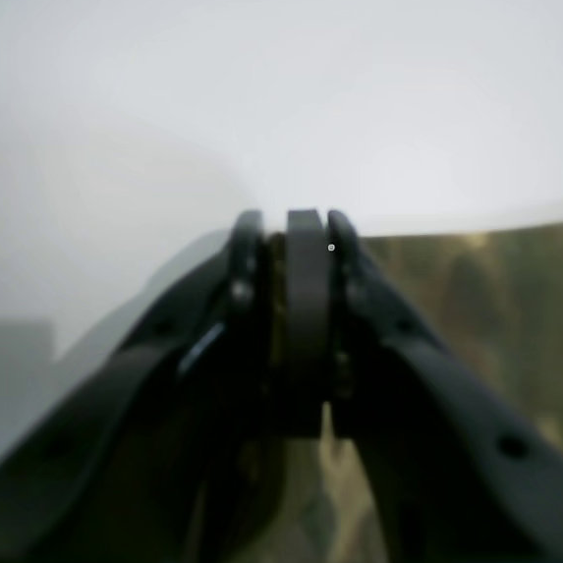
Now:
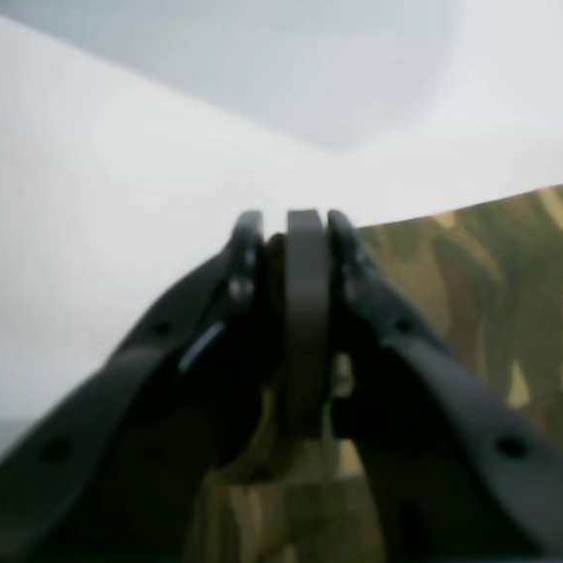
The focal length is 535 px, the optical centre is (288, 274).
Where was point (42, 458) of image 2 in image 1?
on the gripper
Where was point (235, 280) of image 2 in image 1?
on the gripper
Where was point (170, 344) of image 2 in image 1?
on the gripper
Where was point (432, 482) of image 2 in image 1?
on the gripper
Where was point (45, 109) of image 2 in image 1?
out of view
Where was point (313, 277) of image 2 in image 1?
on the gripper
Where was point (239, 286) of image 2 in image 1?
on the gripper
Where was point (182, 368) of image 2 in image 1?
on the gripper
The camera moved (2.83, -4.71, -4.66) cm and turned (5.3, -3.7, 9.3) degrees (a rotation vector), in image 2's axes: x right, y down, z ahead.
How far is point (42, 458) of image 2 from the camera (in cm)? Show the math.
Match in image 1: it moves with the camera, so can't triangulate
Estimated depth ≈ 6.1 cm
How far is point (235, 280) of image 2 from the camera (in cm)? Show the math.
Match in image 1: it moves with the camera, so can't triangulate
Estimated depth ≈ 9.8 cm
